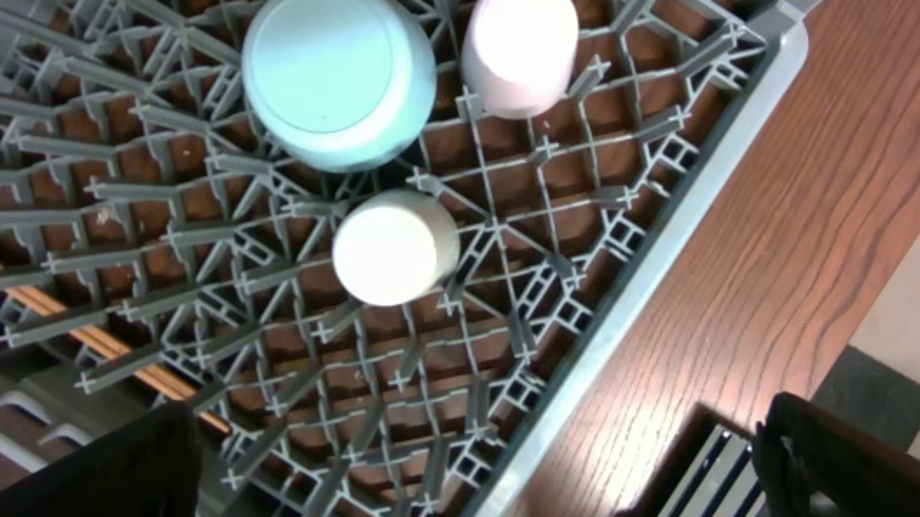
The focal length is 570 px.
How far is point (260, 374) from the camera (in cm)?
41.3
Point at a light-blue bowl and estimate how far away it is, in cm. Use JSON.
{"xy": [337, 49], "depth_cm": 31.8}
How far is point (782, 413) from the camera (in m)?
0.084
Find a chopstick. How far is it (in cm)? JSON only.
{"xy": [109, 346], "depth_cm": 41.3}
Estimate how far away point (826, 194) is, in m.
0.409
